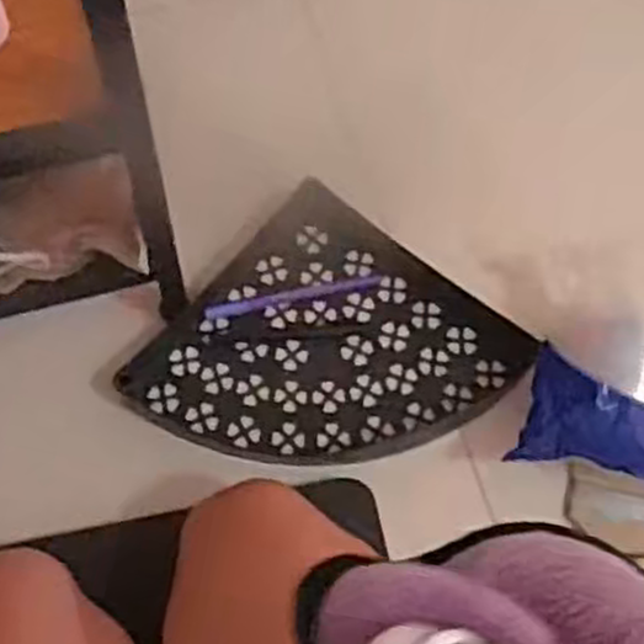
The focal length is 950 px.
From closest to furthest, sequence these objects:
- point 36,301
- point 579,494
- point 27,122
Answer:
point 27,122 → point 36,301 → point 579,494

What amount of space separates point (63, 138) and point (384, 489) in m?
0.387

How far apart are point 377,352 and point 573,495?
0.665 ft

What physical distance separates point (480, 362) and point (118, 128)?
14.53 inches

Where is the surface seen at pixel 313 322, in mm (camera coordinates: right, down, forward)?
(-8, 0, 838)

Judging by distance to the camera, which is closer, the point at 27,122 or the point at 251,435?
the point at 27,122

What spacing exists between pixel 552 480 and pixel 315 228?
301 millimetres

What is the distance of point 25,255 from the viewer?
0.680 meters

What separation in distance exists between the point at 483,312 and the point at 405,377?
90 millimetres

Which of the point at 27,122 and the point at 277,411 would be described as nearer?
the point at 27,122

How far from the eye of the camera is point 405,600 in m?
0.183

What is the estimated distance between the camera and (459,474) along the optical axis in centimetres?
79.8

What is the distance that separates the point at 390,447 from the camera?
2.630 ft

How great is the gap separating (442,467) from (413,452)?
2.8cm

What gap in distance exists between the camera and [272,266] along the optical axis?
855mm

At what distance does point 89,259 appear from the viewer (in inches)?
27.26

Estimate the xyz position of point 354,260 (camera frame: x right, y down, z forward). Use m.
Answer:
(0.029, -0.054, 0.848)

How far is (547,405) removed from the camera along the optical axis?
73.0cm

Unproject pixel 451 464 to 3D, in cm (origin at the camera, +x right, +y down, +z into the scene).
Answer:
(11.0, 12.2, 80.1)

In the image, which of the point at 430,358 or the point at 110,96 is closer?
the point at 110,96

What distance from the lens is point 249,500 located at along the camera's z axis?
634 mm

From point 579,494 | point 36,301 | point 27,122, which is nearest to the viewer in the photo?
point 27,122

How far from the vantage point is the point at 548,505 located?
782 millimetres
